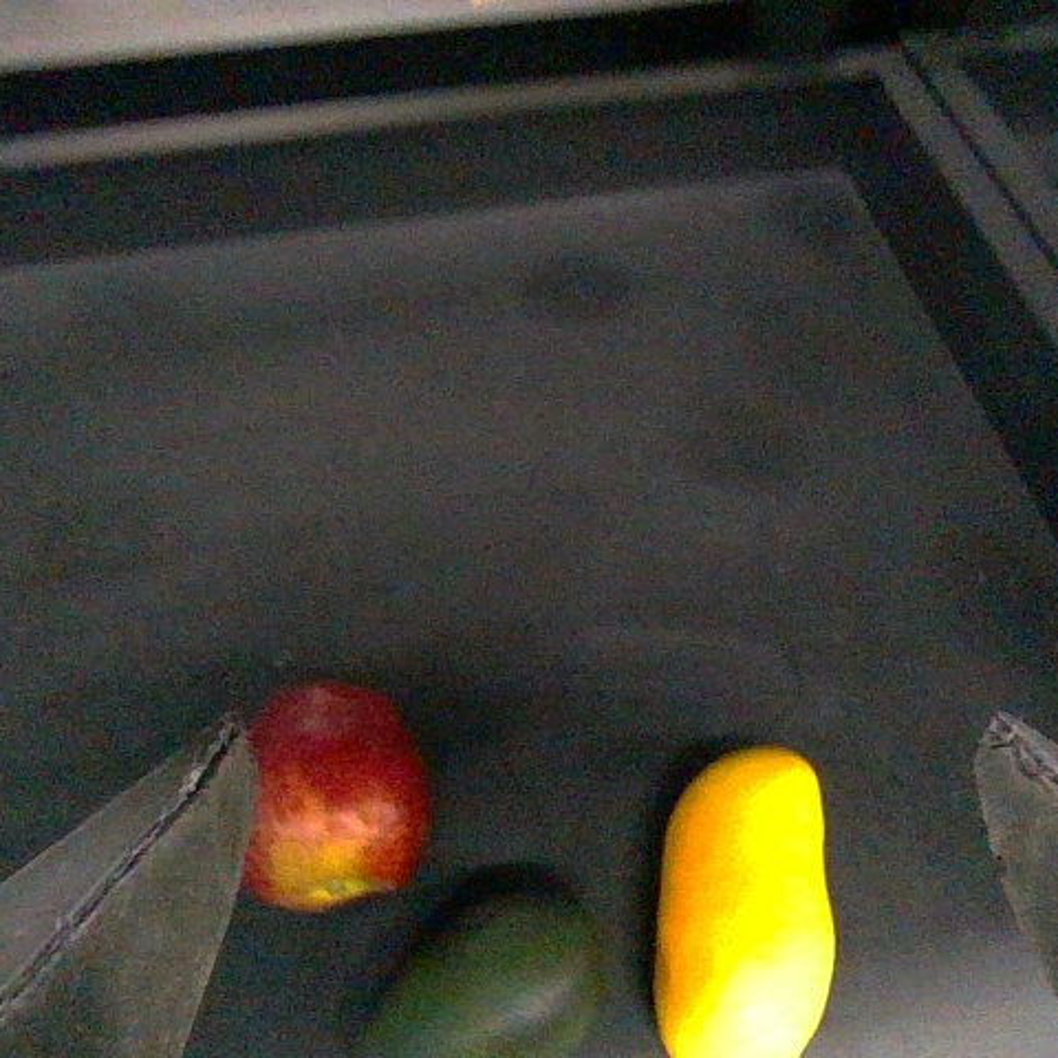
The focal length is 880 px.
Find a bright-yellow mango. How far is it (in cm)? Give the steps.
Location: (746, 907)
Opposite edges: (657, 902), (829, 902)
Span in pixels = 829 - 657 = 172 px
Physical span ≈ 6.2 cm
Depth = focal length · physical span / span in pixels = 880 · 6.2 / 172 = 31.7 cm
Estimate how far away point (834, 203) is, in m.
0.578
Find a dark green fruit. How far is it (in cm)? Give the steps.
Location: (483, 984)
Opposite edges: (402, 976), (602, 976)
Span in pixels = 602 - 402 = 200 px
Physical span ≈ 7.1 cm
Depth = focal length · physical span / span in pixels = 880 · 7.1 / 200 = 31.2 cm
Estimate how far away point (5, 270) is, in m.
0.556
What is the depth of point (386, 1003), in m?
0.302
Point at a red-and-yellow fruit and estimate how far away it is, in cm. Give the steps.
Location: (333, 794)
Opposite edges: (335, 904), (346, 683)
Span in pixels = √((346 - 335)² + (904 - 683)²) = 221 px
Physical span ≈ 8.1 cm
Depth = focal length · physical span / span in pixels = 880 · 8.1 / 221 = 32.3 cm
